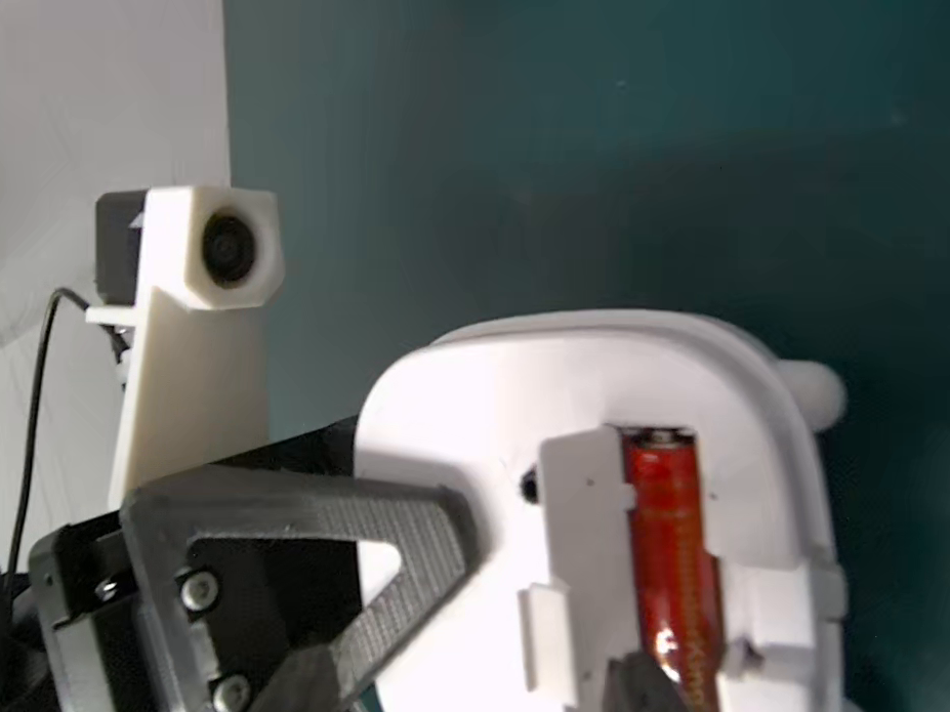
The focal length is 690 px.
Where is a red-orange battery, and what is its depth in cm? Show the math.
Pixel: (682, 630)
Endpoints: (636, 589), (718, 581)
Apparent span = sqrt((718 - 636)**2 + (589 - 581)**2) = 82 px
Physical span ~ 1.2 cm
Distance = focal length * physical span / apparent span = 690 * 1.2 / 82 = 10.1 cm
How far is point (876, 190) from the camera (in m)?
0.126
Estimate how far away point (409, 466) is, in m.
0.141
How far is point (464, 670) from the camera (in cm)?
13.1
